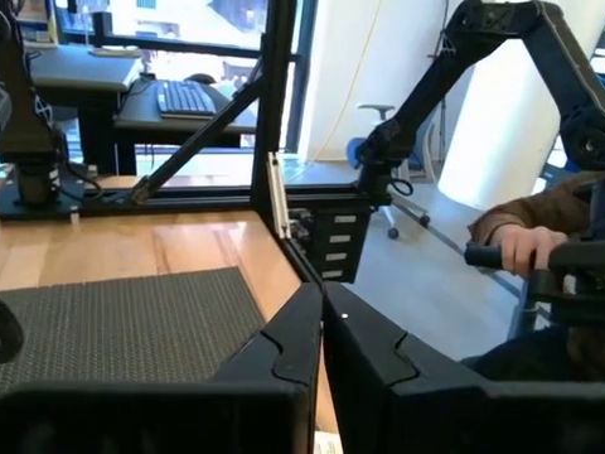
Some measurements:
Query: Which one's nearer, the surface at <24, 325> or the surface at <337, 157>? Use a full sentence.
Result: Between the surface at <24, 325> and the surface at <337, 157>, the lens is nearest to the surface at <24, 325>.
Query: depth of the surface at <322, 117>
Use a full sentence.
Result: The camera is separated from the surface at <322, 117> by 297 centimetres.
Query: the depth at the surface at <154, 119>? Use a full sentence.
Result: The range from the camera to the surface at <154, 119> is 92 centimetres.
